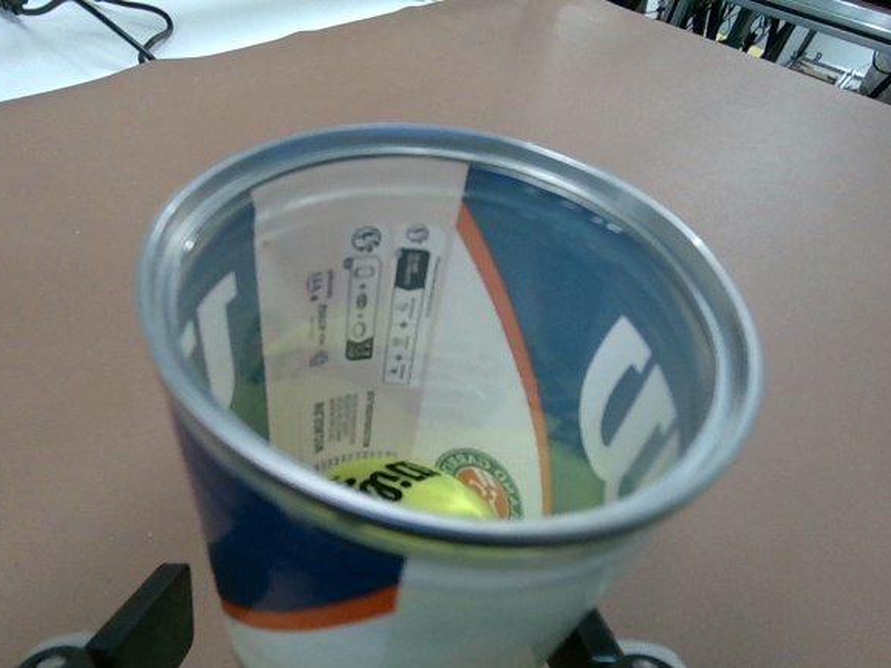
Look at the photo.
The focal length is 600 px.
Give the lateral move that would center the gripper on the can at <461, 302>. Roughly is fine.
Right by 0.02 meters.
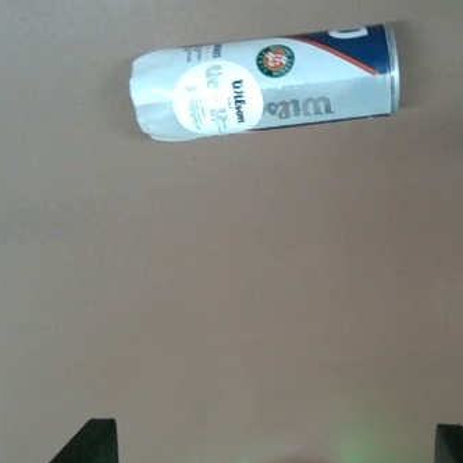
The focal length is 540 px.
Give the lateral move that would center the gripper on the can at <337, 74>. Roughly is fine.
Right by 0.03 meters.
